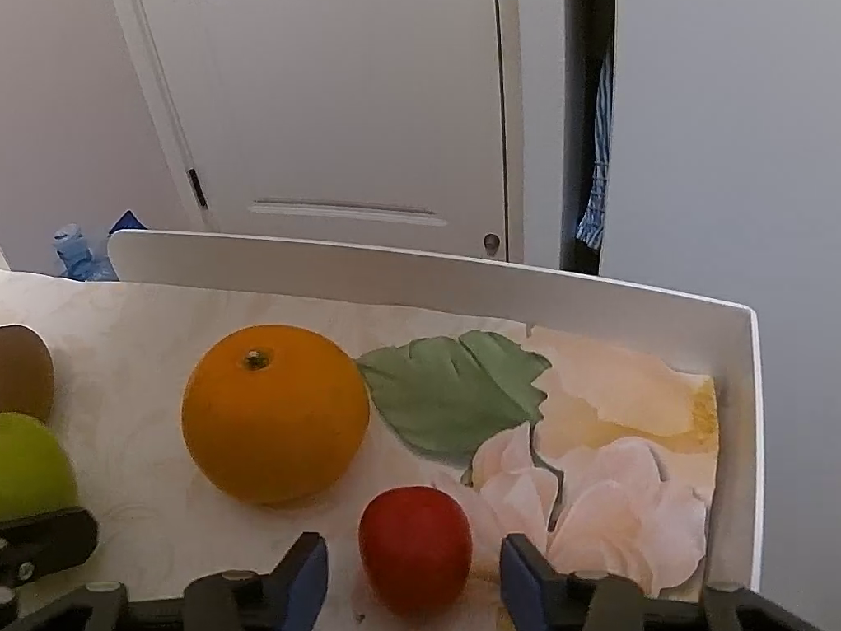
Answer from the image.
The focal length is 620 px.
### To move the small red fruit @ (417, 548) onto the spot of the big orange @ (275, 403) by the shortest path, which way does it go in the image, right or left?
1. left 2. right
1.

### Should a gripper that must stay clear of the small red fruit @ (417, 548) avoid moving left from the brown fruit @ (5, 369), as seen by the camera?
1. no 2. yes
1.

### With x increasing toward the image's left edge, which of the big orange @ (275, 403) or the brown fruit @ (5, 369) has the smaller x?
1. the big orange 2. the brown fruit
1.

